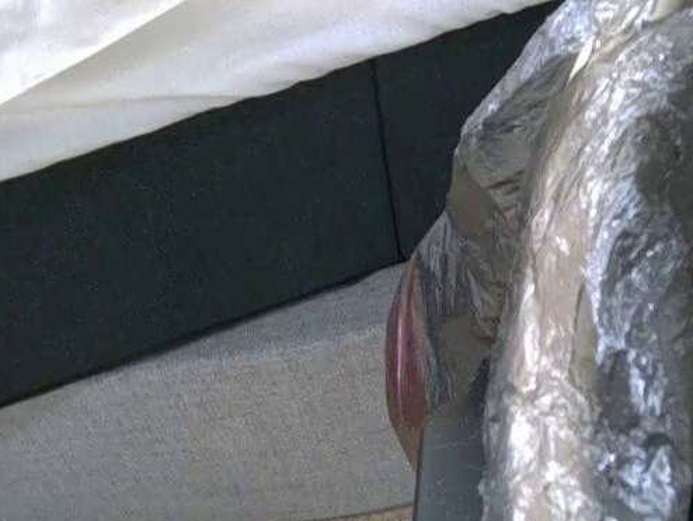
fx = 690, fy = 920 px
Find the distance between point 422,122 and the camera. About 0.446 metres.
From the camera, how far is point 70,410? About 0.522 metres.
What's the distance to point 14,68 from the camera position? About 0.347 metres.
